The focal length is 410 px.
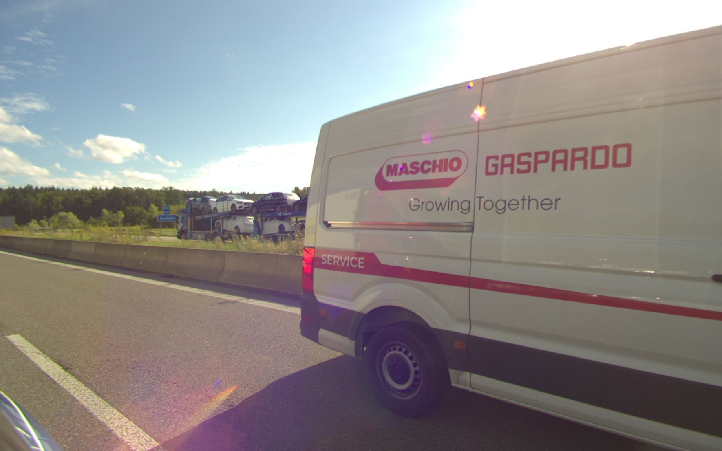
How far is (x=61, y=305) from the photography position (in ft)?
26.0

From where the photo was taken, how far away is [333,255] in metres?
3.62

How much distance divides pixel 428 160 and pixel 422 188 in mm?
218

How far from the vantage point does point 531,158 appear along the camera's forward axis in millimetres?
2654

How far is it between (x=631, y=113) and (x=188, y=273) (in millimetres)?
12057

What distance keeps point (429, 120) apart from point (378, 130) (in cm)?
49

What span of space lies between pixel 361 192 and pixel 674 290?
7.21 ft

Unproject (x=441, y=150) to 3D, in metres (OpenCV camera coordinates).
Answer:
(0.60, -0.54, 3.06)

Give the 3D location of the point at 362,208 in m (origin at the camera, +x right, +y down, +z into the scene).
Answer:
(0.01, -0.14, 3.48)

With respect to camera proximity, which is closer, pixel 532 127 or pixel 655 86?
pixel 655 86

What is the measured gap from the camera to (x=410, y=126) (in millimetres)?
3270

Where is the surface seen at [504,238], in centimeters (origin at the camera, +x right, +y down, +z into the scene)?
(95, 8, 271)

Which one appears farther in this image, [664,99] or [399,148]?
[399,148]

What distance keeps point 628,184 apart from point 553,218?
42 cm

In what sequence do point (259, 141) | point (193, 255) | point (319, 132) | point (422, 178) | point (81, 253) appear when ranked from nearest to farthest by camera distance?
point (422, 178) < point (319, 132) < point (259, 141) < point (193, 255) < point (81, 253)

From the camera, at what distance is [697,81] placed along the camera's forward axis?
2.18m

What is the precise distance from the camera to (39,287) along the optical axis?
10.5 m

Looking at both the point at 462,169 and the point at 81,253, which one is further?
the point at 81,253

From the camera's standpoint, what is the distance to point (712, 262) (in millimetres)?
2058

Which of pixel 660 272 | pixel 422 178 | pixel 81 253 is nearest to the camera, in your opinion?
pixel 660 272

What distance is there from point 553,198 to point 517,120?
1.86ft

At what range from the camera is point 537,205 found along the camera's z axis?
8.61 ft

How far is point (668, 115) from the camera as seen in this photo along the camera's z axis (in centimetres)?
222
